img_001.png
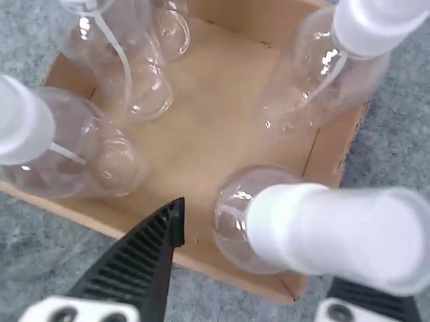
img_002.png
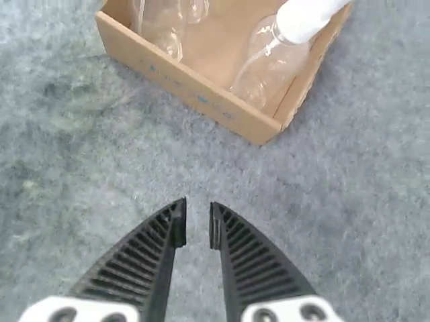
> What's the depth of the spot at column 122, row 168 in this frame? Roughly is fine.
0.24 metres
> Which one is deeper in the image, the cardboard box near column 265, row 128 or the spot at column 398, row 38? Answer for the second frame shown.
the spot at column 398, row 38
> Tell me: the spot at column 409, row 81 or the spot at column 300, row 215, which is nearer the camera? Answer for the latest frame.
the spot at column 300, row 215
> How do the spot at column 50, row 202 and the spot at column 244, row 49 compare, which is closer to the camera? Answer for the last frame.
the spot at column 50, row 202
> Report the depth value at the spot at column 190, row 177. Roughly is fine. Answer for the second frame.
0.25 metres
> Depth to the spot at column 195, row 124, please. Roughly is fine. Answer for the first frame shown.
0.21 metres
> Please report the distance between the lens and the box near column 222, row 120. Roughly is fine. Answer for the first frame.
0.21 metres
